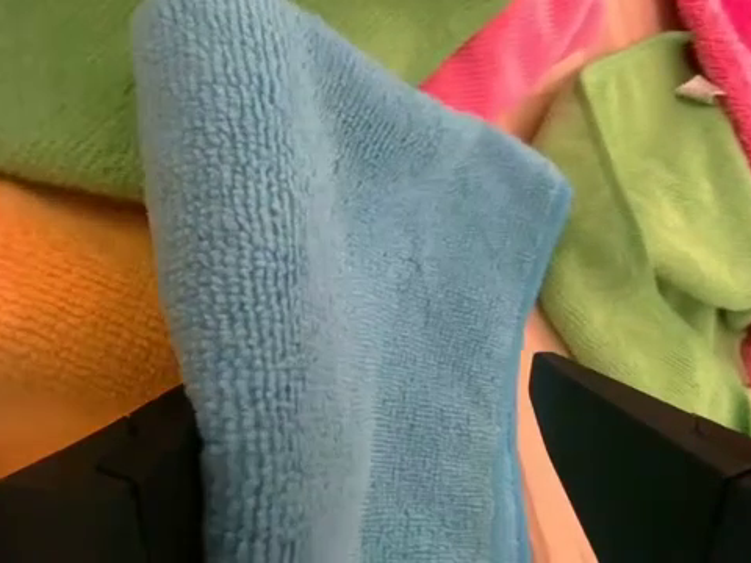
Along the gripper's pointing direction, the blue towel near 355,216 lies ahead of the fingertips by 1in.
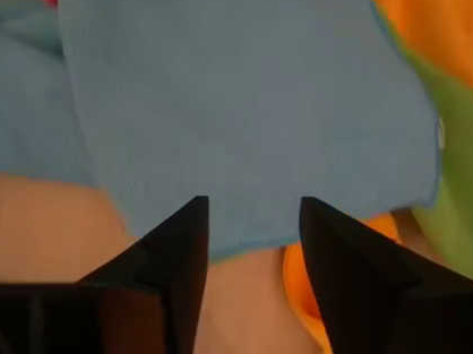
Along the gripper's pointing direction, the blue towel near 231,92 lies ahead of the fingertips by 4in.
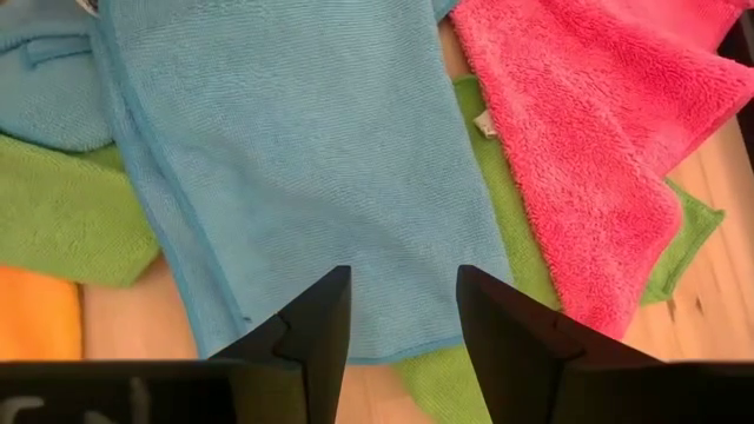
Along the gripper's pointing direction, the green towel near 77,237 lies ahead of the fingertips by 4in.
